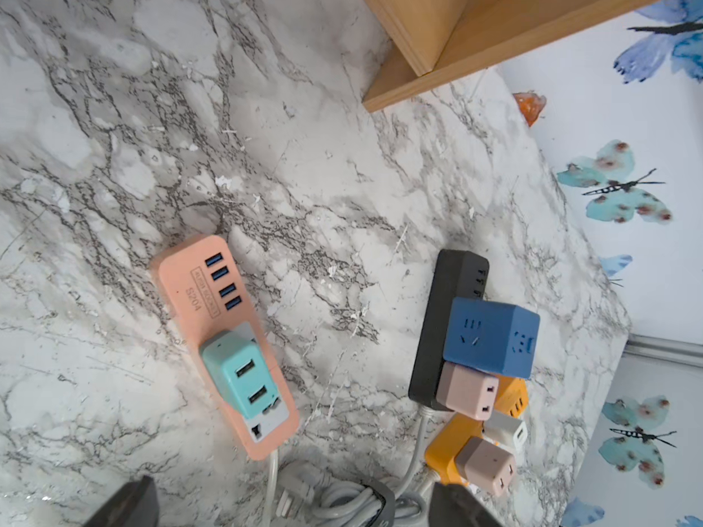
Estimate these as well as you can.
Query: Tell me how far it is between the end socket at pixel (260, 430) and the teal adapter at pixel (243, 379). Answer in inches. Leave out the unit.
Result: 3.2
Query: How far are the pink power strip at pixel (190, 293) and the surface at (523, 62) from each other in inches? Leave out the unit.
Result: 17.6
Query: Find the distance between the pink power strip at pixel (190, 293) and the camera. Answer in inches. Leave out the unit.
Result: 9.2
Query: Tell me how much more distant the blue cube at pixel (488, 339) is than the end socket at pixel (260, 430). Answer in inches. Leave out the unit.
Result: 3.6
Query: Is the teal adapter at pixel (243, 379) further away from the camera than the surface at (307, 434)? (yes/no)
Result: no
Query: The surface at (522, 402) or the surface at (177, 39), farther from camera?
Result: surface at (522, 402)
Query: distance from the surface at (305, 420) to the blue cube at pixel (488, 339) in inches? Leave out the unit.
Result: 7.0
Query: Distance between the surface at (415, 424) and the surface at (307, 434) please
Answer in inches. Leave out the unit.
Result: 5.7
